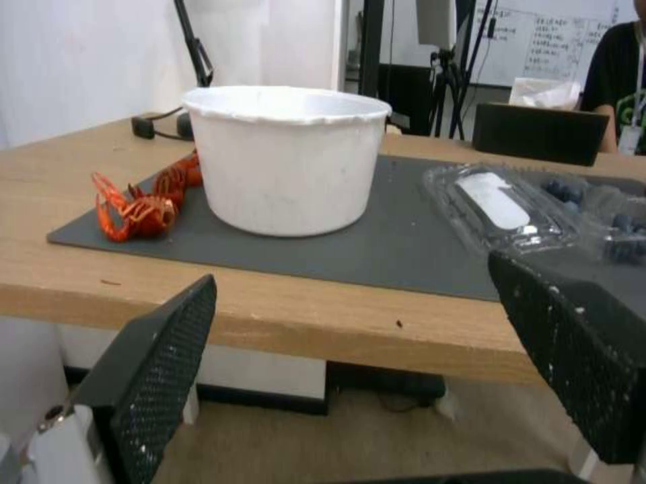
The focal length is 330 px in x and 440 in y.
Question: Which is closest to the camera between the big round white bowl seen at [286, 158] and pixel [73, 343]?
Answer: the big round white bowl seen at [286, 158]

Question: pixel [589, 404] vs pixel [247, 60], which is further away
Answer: pixel [247, 60]

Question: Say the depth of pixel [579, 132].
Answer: 0.642 m

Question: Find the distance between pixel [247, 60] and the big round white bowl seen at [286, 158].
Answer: 0.614 m

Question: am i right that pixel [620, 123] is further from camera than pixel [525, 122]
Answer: yep

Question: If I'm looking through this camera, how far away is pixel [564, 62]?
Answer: 2.307 m

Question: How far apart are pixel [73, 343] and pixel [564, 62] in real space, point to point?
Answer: 3.108 m

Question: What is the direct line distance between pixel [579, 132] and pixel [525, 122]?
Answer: 0.098 m

